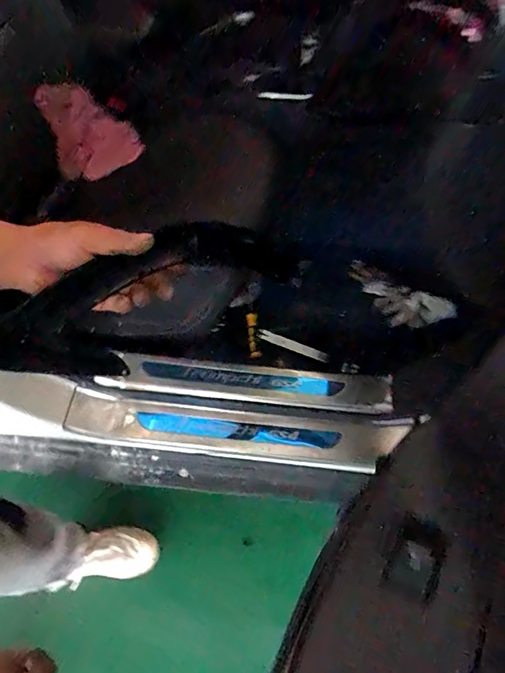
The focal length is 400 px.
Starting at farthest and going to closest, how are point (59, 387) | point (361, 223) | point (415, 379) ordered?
point (415, 379) > point (59, 387) > point (361, 223)

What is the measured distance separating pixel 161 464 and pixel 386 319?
529 millimetres

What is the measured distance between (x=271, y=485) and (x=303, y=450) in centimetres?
10.2

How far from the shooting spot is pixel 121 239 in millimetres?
369

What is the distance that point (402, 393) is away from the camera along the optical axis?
876 mm

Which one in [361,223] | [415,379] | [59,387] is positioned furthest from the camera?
[415,379]

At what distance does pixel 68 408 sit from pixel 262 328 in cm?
45.2

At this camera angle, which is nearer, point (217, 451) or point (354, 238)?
point (354, 238)

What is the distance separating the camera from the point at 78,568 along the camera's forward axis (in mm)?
898

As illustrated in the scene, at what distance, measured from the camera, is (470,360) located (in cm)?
74.5

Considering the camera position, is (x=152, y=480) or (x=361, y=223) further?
(x=152, y=480)

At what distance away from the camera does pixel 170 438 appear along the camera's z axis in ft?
2.562

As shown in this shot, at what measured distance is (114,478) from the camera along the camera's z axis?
2.697 ft

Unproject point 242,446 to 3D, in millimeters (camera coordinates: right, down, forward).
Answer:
(-19, 213, 777)

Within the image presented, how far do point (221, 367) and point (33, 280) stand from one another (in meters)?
0.463

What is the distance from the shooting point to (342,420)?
770 millimetres

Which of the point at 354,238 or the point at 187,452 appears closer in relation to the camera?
the point at 354,238

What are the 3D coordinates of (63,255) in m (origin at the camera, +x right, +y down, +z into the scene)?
(-0.178, -0.076, 0.375)

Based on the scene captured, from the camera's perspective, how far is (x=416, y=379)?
848 millimetres

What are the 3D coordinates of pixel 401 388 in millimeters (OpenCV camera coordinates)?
(326, 114, 876)

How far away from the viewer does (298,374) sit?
31.56 inches

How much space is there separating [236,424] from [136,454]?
0.689 ft

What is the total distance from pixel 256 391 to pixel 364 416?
8.36 inches
